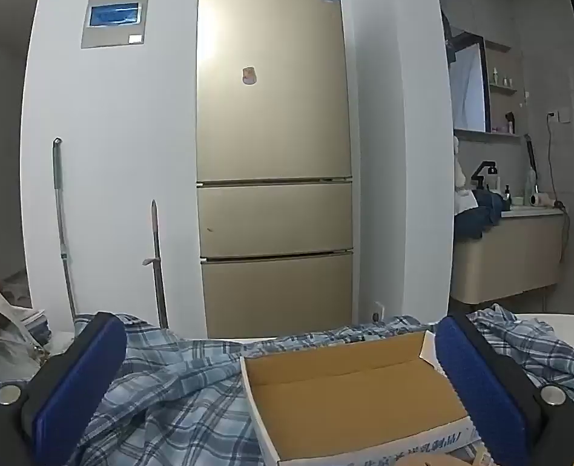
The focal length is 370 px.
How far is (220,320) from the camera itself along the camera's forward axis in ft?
4.04

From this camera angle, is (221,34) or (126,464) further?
(221,34)

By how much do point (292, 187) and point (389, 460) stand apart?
103.2 centimetres

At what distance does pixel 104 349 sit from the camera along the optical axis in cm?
8.7

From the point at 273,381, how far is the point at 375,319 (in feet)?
4.53

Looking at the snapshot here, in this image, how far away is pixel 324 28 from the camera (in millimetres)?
1163

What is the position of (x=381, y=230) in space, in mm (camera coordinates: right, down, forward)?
(419, -9, 1625)

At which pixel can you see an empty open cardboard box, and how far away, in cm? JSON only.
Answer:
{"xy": [354, 397], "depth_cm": 37.2}

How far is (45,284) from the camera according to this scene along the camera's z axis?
1547 millimetres

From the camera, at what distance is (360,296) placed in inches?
73.77

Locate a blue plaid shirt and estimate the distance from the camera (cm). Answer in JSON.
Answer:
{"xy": [173, 440], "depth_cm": 29.6}

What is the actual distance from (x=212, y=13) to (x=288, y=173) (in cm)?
61.6

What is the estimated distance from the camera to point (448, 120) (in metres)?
1.39

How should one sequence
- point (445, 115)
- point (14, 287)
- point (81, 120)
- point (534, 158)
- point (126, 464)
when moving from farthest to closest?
1. point (14, 287)
2. point (534, 158)
3. point (81, 120)
4. point (445, 115)
5. point (126, 464)

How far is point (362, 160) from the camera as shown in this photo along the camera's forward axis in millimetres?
1766

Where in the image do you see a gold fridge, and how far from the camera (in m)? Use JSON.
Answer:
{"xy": [273, 137], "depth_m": 1.183}

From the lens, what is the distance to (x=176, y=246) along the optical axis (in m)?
1.66

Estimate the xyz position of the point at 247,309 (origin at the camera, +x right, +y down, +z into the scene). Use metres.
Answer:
(-0.134, 0.261, 1.243)

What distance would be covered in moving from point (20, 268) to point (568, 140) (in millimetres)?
4626

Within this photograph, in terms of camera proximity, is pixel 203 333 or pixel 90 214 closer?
pixel 90 214
